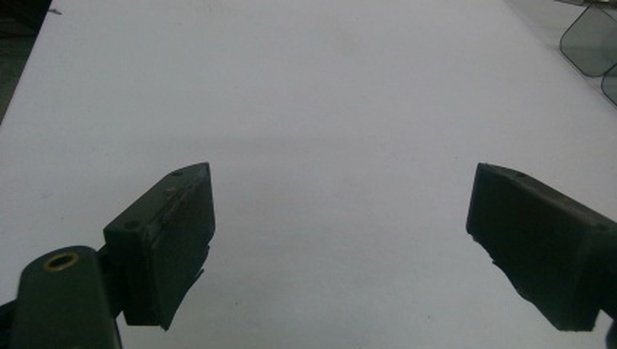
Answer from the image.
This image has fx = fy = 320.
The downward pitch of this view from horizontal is 54 degrees.
